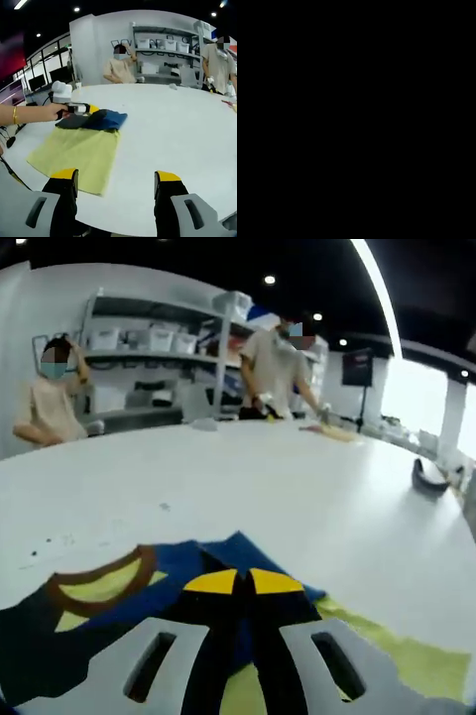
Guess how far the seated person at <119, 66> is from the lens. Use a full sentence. From the lens, the seated person at <119, 66> is about 1.66 metres away.
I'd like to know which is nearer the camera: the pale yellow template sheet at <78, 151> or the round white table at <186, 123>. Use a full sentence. The nearer to the camera, of the pale yellow template sheet at <78, 151> and the round white table at <186, 123>, is the pale yellow template sheet.
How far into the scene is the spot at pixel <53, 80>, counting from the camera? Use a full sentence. The range from the camera to the spot at pixel <53, 80> is 3.13 metres.
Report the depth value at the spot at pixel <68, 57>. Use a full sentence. Along the camera's viewing axis, the spot at pixel <68, 57> is 2.24 metres out.
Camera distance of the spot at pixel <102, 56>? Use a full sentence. The spot at pixel <102, 56> lies at roughly 2.46 metres from the camera.
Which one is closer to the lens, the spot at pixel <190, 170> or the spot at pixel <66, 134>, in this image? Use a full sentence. Of the spot at pixel <66, 134> and the spot at pixel <190, 170>, the one nearer the lens is the spot at pixel <190, 170>.
